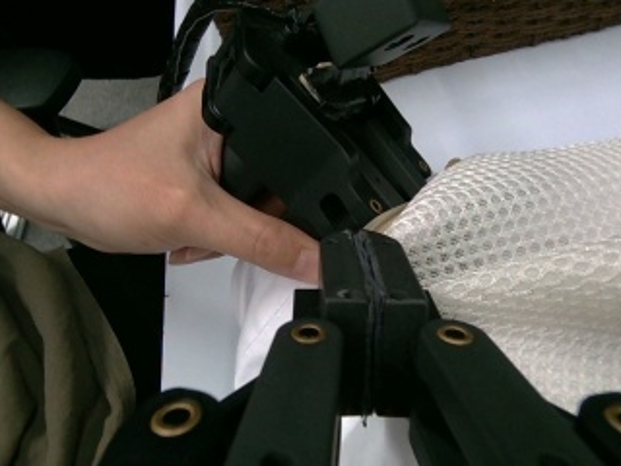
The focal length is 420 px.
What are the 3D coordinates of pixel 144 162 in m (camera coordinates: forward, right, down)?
(0.186, -0.073, -0.031)

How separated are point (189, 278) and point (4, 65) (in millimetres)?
315

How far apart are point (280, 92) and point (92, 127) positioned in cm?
140.4

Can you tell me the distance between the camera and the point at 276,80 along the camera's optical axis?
0.146m

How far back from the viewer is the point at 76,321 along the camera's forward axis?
37.3 centimetres

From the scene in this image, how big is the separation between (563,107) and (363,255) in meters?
0.288

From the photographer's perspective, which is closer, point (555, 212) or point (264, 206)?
point (555, 212)

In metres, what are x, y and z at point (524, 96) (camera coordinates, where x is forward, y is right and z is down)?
(0.320, 0.164, -0.105)

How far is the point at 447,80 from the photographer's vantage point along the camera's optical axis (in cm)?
34.5

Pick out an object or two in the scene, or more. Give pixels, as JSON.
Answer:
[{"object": "mesh bag", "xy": [583, 263]}]

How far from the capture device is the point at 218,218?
0.181 m

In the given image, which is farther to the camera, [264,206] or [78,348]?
[78,348]

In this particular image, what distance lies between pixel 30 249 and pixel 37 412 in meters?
0.144

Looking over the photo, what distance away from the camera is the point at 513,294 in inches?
4.29

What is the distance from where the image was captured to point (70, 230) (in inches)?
8.03

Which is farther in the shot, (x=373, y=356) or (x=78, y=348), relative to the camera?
(x=78, y=348)

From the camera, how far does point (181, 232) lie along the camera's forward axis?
18.5 centimetres

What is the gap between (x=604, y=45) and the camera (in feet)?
1.081
